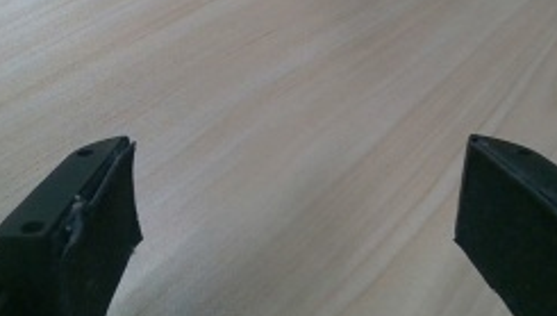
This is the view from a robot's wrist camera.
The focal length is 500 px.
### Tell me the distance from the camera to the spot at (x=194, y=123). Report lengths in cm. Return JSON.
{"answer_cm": 15.6}

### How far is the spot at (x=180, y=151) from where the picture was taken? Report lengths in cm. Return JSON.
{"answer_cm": 15.0}

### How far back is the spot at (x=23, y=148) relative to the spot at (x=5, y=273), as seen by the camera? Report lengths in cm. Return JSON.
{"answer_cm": 7.6}

